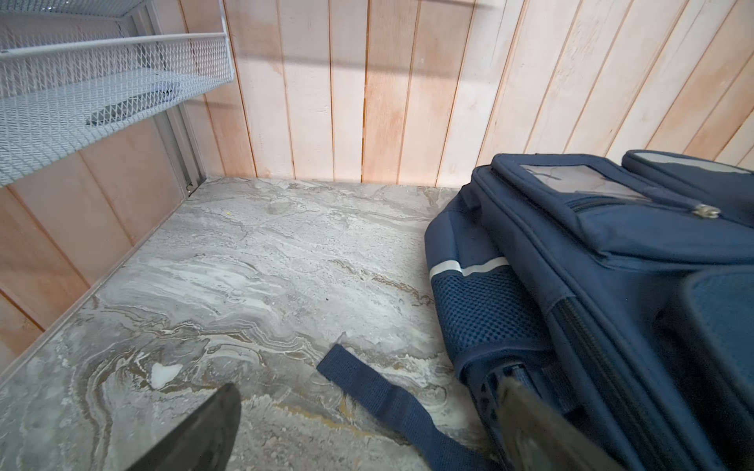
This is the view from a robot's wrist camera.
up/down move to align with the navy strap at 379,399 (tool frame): 4 inches down.
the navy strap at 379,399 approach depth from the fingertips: 2 inches.
